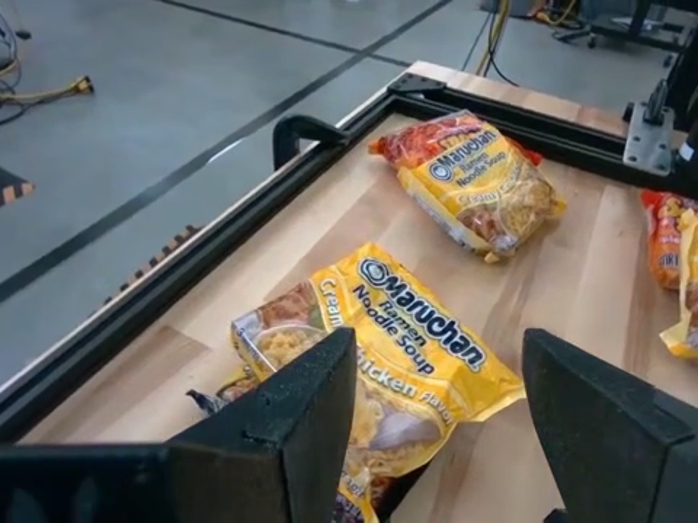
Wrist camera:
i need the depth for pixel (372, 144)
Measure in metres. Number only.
0.534
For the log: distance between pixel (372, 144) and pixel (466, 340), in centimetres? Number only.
32.9
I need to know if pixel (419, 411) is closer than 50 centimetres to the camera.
Yes
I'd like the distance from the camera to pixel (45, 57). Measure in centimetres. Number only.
288.9
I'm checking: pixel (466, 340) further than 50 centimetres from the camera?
No
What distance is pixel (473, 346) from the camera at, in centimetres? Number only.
25.6
